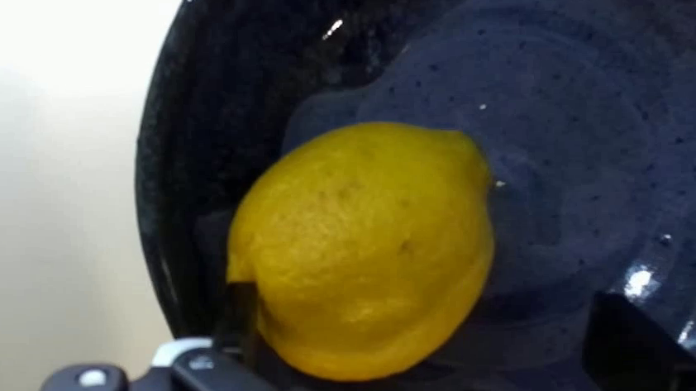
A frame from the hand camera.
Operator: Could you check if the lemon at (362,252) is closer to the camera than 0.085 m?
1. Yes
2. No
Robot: 2
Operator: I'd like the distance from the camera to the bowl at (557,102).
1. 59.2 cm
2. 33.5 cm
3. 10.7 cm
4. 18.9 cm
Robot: 4
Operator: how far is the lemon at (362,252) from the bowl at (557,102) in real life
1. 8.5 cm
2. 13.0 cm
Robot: 1
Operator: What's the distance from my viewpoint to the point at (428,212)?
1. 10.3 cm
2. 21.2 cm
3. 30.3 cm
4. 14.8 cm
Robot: 4
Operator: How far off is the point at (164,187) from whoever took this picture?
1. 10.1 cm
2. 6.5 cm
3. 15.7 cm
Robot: 3
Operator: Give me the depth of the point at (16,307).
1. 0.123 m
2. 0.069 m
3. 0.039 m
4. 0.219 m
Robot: 4
